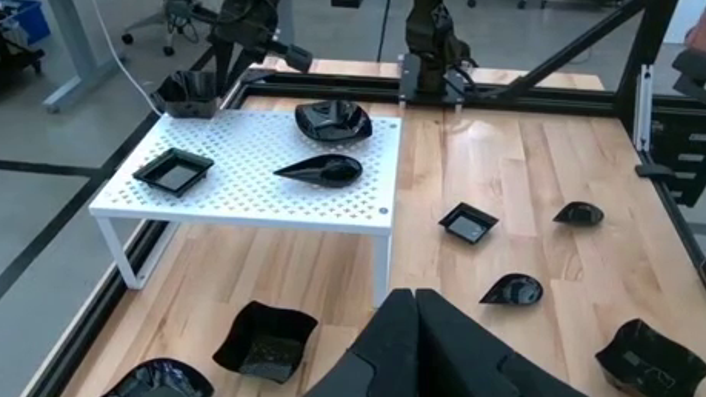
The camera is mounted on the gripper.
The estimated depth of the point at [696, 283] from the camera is 60 centimetres.
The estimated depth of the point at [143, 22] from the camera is 329 centimetres.
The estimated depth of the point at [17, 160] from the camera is 230 centimetres.
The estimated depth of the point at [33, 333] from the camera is 155 centimetres.
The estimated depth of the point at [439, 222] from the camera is 69 centimetres.
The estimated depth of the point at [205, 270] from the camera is 64 centimetres.
